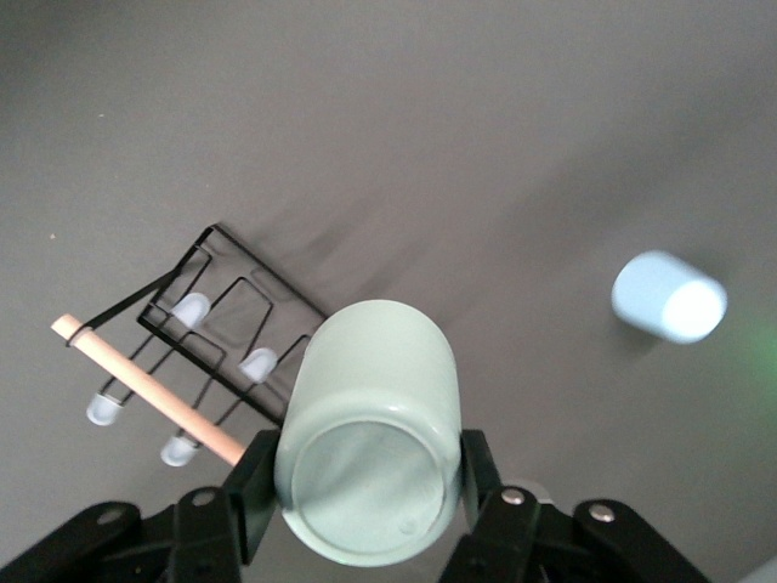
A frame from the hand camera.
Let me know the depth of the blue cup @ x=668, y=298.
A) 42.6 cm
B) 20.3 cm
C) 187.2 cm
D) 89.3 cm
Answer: A)
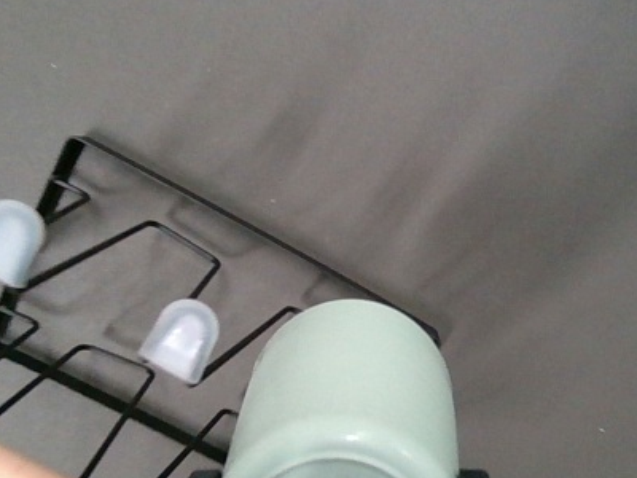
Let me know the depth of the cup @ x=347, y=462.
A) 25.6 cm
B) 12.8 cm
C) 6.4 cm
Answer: B)
